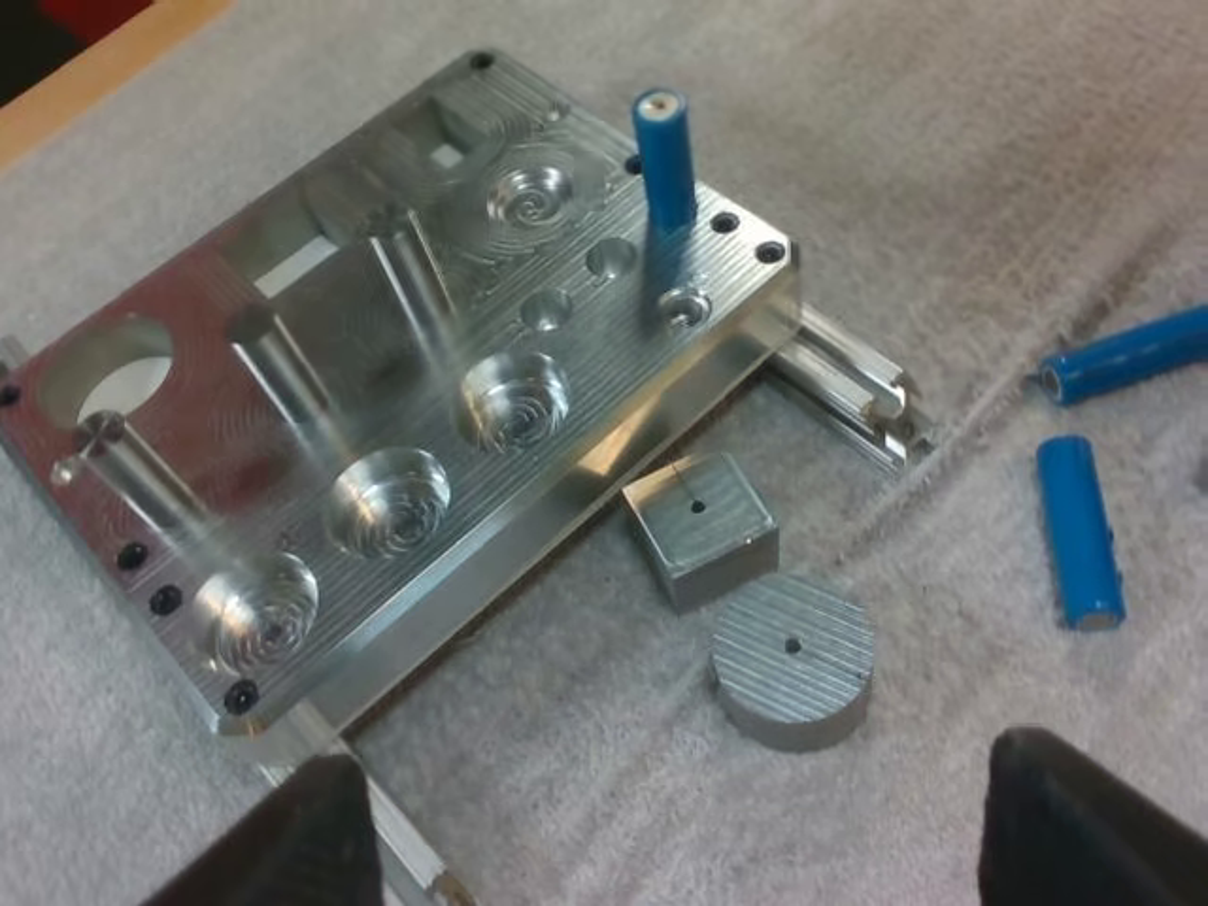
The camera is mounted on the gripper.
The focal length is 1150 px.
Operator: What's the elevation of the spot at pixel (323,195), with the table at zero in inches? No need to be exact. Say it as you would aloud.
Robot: two inches
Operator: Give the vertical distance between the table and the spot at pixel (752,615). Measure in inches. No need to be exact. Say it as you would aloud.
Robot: one inch
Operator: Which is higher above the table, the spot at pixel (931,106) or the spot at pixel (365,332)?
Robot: the spot at pixel (365,332)
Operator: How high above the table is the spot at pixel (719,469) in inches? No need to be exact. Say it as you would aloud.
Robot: one inch
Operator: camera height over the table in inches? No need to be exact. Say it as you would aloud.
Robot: fourteen inches
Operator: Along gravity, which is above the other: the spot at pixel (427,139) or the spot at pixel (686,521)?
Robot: the spot at pixel (427,139)
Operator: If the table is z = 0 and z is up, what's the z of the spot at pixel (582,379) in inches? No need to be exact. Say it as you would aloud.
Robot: two inches
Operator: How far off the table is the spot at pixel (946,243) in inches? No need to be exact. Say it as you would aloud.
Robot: zero inches
